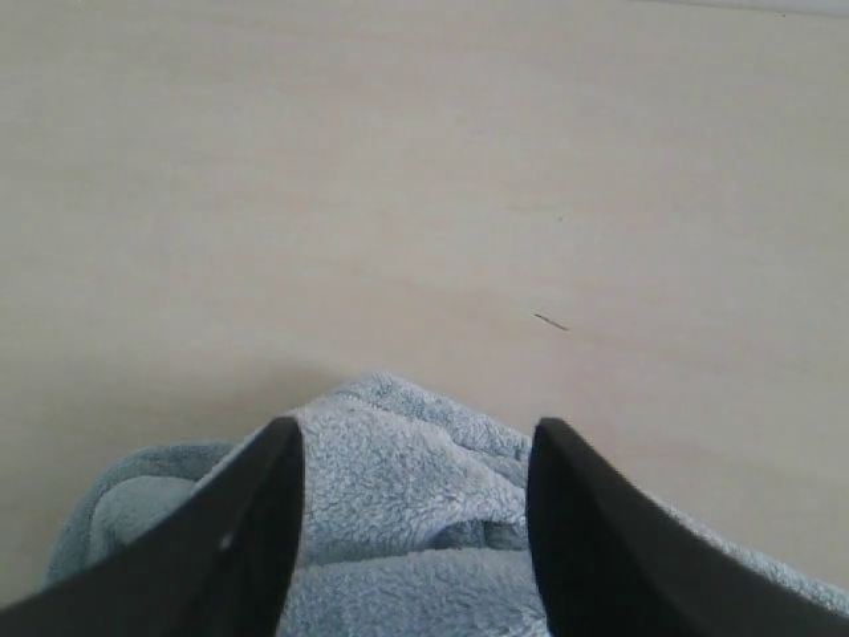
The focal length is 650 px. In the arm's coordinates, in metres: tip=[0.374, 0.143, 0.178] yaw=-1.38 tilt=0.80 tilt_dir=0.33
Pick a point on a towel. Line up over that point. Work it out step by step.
Towel: pixel (414, 536)
Where the gripper would land: (458, 528)
Gap right in the picture ≈ -0.015 m
Gap up in the picture ≈ -0.003 m
Picture right, in the arm's axes = (cos(yaw), sin(yaw)) = (cos(-1.38), sin(-1.38)) = (0.190, -0.982)
Picture up, in the arm's axes = (-sin(yaw), cos(yaw)) = (0.982, 0.190)
Move = gap right · picture right + gap up · picture up = -0.015 · (0.190, -0.982) + (-0.003) · (0.982, 0.190) = (-0.006, 0.014) m
New position = tip + move = (0.374, 0.143) + (-0.006, 0.014) = (0.368, 0.157) m
Length of the move = √((-0.006)² + 0.014²) = 0.015 m
Lined up before the move (within 0.02 m)? 0.015 < 0.02, so yes
